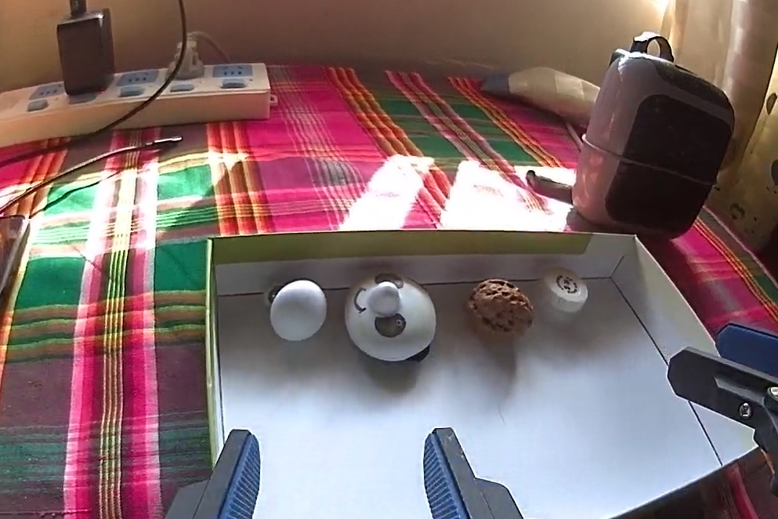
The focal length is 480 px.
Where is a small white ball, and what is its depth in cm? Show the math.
Location: (299, 307)
Edges: (298, 281), (298, 340)
Apparent size = 340 − 281 = 59 px
True size ≈ 2.5 cm
Depth = focal length × true size ÷ apparent size = 480 × 2.5 ÷ 59 = 20.3 cm
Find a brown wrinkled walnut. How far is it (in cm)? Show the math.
Location: (499, 307)
Edges: (482, 327), (520, 289)
Apparent size = √((520 − 482)² + (327 − 289)²) = 54 px
True size ≈ 2.4 cm
Depth = focal length × true size ÷ apparent size = 480 × 2.4 ÷ 54 = 21.3 cm
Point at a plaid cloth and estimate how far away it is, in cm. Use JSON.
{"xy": [95, 393], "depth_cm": 18.1}
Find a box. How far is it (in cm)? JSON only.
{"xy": [569, 414], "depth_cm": 19.9}
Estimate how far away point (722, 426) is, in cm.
19.5
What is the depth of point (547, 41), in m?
0.509
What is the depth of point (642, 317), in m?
0.246
